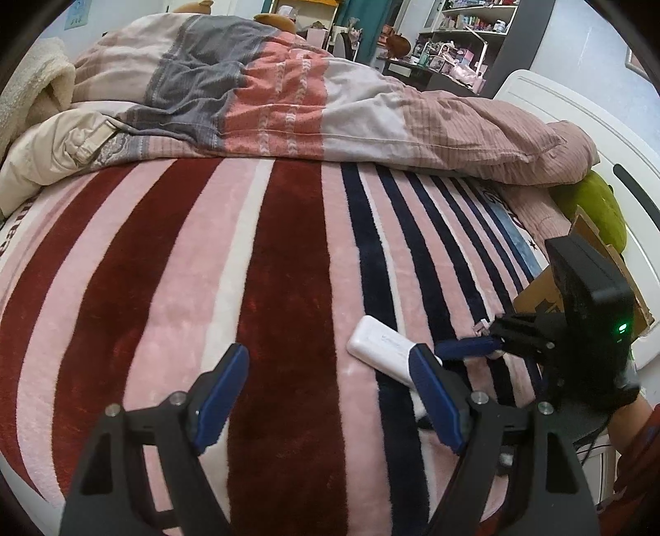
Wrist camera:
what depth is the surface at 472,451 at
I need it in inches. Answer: 1.9in.
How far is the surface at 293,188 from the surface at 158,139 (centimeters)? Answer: 23.0cm.
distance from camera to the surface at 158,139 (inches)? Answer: 10.6in.
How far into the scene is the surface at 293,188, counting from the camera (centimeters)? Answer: 30.9cm.
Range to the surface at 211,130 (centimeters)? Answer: 29.9cm.
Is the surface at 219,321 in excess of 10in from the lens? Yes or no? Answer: No.
